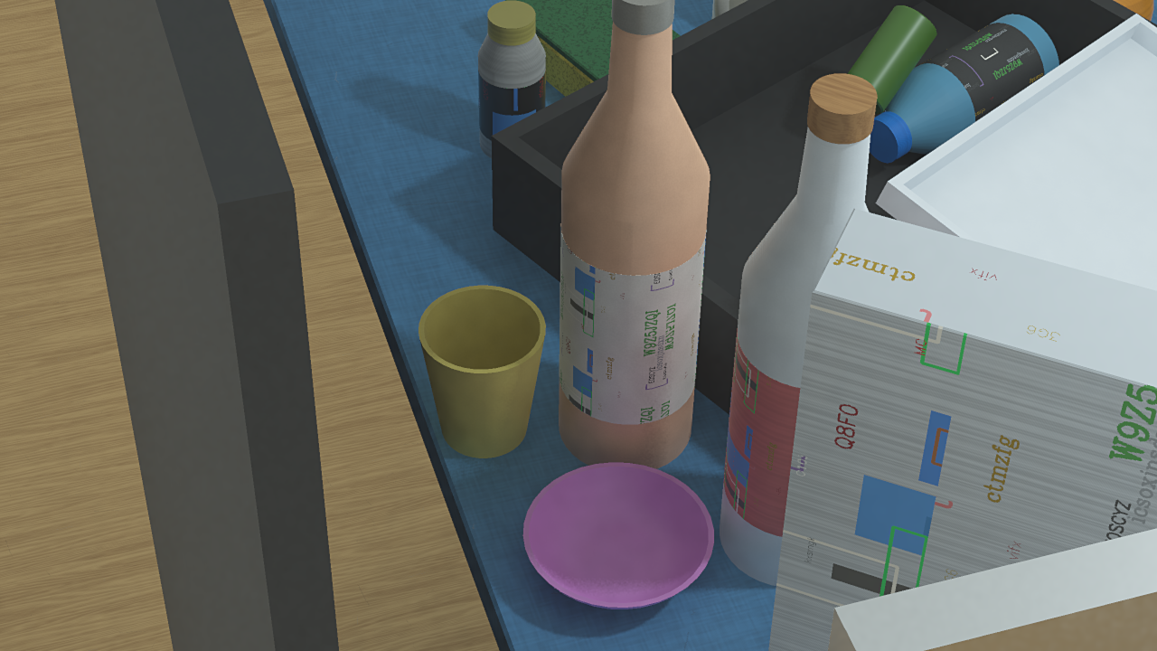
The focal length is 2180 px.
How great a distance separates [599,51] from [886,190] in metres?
0.363

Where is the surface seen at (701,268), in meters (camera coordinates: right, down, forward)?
(0.065, -0.030, 1.148)

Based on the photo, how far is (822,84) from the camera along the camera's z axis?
38.82 inches

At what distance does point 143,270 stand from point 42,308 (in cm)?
164.2

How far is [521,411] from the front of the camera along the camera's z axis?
3.964ft

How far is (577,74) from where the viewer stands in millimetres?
1438

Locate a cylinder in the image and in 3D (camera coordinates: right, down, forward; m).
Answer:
[894, 52], at (0.199, -0.172, 1.377)

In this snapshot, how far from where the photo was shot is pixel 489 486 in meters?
1.211

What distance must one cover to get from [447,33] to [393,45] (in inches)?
1.57

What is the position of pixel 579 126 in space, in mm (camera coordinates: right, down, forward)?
(1, -123, 1351)

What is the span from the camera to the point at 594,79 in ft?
4.665

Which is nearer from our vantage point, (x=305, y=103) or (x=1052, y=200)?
(x=1052, y=200)

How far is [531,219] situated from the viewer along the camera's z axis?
1.324 meters

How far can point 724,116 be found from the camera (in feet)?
4.753

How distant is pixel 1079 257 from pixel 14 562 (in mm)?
1504

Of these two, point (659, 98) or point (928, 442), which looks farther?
point (659, 98)

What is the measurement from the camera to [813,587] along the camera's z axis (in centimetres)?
98.1

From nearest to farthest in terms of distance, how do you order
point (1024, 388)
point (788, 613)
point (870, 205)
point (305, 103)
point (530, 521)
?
point (1024, 388) < point (788, 613) < point (530, 521) < point (870, 205) < point (305, 103)
